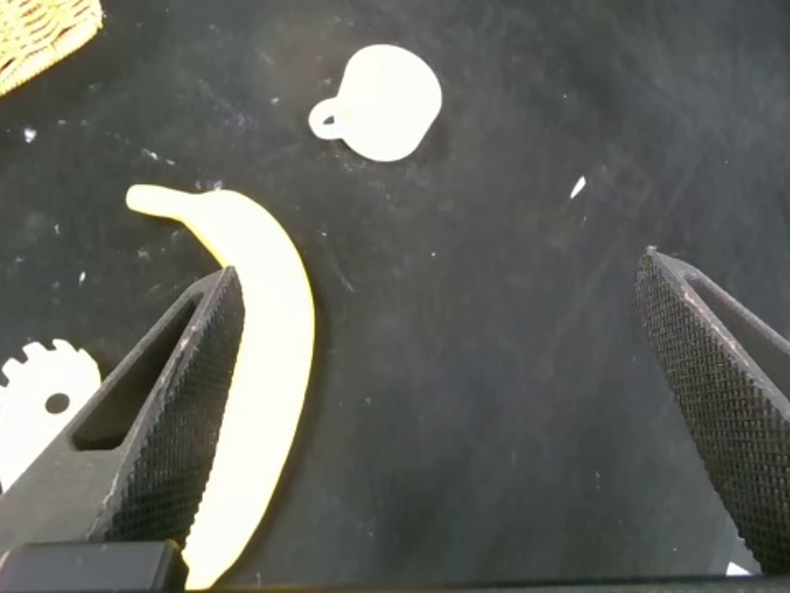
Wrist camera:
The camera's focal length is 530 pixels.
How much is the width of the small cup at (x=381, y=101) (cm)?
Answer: 5.5 centimeters
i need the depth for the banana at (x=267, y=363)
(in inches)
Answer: 9.2 inches
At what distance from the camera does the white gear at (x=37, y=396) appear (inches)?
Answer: 8.8 inches
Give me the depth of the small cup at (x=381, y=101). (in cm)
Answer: 28.6 centimeters
